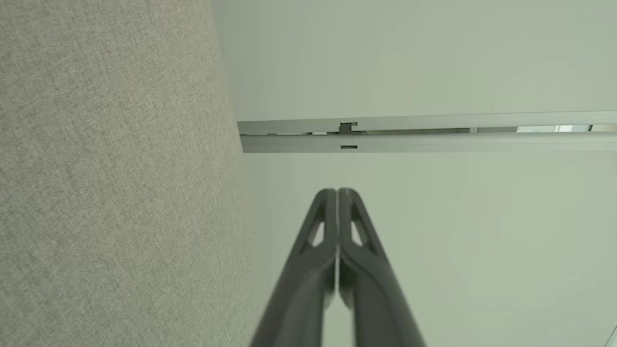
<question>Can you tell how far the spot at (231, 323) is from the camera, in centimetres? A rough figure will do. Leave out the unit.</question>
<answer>38</answer>
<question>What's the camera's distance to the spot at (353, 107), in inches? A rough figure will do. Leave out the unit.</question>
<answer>28</answer>
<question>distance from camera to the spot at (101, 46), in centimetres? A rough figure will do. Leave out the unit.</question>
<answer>21</answer>
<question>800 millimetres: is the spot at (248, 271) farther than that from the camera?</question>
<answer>no</answer>
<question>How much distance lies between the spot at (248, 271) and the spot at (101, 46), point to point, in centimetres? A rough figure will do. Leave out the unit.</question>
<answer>30</answer>
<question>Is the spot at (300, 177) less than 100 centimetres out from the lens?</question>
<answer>yes</answer>
